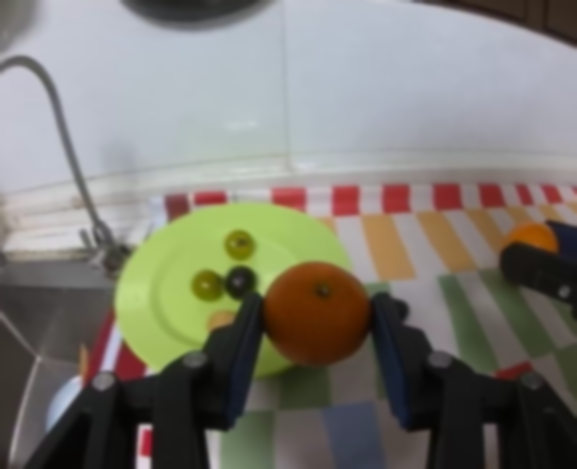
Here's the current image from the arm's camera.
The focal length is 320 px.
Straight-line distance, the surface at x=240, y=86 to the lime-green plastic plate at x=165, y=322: 25.1 centimeters.
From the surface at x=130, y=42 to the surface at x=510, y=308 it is 48.1 centimeters.
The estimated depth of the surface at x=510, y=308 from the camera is 24.2 centimeters.
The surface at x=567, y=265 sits 9.3 centimeters from the camera.
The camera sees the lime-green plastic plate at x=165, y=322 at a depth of 25.6 centimeters.
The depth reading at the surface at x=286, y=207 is 35.5 centimeters.
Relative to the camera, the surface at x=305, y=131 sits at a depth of 35.8 centimeters.
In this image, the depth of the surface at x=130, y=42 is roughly 27.4 centimeters.
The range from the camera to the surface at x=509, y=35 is 26.8 centimeters.
